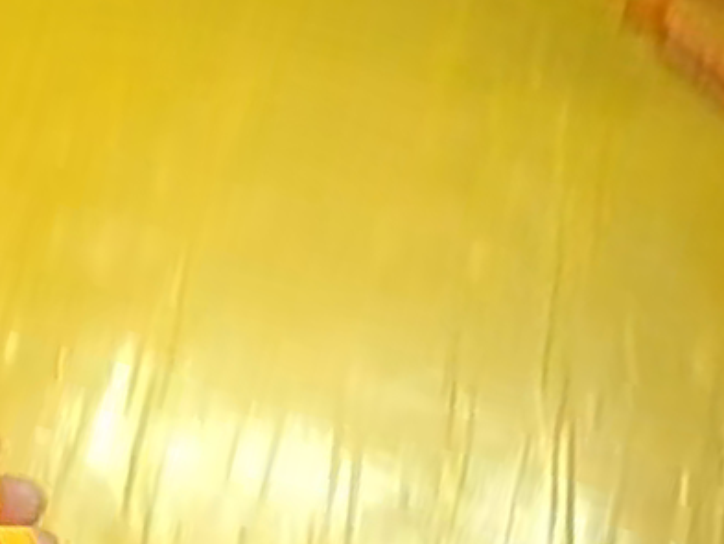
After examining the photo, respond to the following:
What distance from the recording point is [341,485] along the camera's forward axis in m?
0.438

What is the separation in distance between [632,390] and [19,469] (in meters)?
0.216

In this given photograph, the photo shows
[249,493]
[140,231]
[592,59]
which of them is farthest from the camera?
[592,59]

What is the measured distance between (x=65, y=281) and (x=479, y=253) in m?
0.153

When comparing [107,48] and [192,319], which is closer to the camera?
[192,319]

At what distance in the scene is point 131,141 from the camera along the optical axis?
495mm

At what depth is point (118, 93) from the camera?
504mm

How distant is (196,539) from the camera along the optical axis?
42.2 cm

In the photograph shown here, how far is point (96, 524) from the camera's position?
418 millimetres

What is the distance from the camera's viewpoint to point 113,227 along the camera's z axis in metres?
0.476

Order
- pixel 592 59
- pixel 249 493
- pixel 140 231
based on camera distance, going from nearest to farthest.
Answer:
pixel 249 493 → pixel 140 231 → pixel 592 59

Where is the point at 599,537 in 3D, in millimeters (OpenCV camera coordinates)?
(77, 89, 445)

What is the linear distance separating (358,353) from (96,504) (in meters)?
0.108

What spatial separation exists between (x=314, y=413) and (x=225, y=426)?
3.1 centimetres

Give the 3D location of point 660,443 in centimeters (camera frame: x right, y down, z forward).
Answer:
(10.0, 6.0, 46.8)

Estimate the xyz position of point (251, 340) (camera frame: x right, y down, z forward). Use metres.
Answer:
(-0.039, 0.024, 0.459)

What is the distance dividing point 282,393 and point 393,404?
38 mm

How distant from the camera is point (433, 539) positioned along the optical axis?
43.5 centimetres

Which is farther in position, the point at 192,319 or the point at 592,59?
the point at 592,59

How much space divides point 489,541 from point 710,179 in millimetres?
171

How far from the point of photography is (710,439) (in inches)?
18.57

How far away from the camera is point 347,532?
43.1 cm
